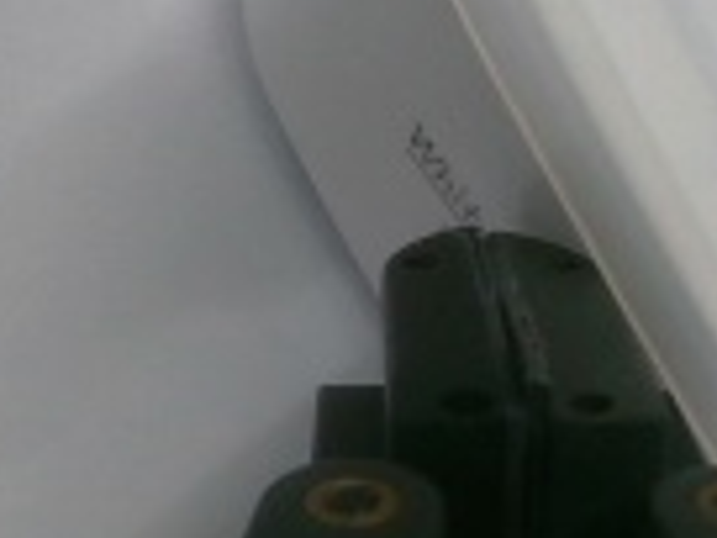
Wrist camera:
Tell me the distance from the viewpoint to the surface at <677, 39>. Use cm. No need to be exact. 9
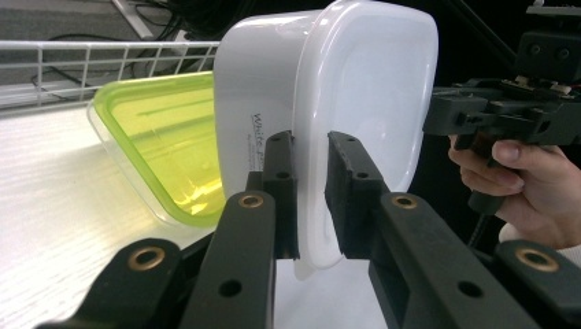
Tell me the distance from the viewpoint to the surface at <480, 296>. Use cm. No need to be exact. 5
